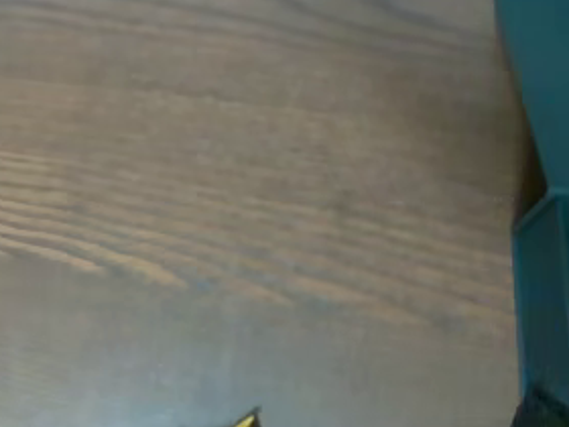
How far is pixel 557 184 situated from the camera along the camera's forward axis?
0.38m

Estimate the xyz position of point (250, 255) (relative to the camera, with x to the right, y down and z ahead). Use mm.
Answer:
(-25, 28, 460)

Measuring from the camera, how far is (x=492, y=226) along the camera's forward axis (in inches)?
18.00

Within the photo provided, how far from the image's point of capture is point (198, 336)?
448 mm

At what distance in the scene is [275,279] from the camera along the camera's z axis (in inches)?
17.91

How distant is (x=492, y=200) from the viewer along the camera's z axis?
1.514 feet

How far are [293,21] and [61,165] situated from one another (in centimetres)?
20.9

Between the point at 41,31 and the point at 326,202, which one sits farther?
the point at 41,31

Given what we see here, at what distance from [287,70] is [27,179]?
8.43 inches

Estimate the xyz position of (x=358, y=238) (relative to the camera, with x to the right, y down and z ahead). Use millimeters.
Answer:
(48, 17, 459)

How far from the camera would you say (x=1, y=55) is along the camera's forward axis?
1.686 ft

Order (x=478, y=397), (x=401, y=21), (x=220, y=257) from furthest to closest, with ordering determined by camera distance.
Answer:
(x=401, y=21) > (x=220, y=257) > (x=478, y=397)

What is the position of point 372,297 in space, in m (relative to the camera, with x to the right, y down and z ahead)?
(0.056, 0.055, 0.449)

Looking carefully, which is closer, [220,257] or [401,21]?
[220,257]

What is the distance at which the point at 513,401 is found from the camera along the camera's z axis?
1.409ft

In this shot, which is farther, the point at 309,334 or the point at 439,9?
the point at 439,9

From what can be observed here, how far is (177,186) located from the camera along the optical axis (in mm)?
476

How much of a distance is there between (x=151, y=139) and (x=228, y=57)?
87 mm

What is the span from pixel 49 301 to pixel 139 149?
5.06 inches

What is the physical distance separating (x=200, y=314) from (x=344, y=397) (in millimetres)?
108

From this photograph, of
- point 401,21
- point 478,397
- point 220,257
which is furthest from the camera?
point 401,21

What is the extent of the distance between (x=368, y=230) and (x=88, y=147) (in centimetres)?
21.6

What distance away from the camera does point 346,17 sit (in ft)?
1.65
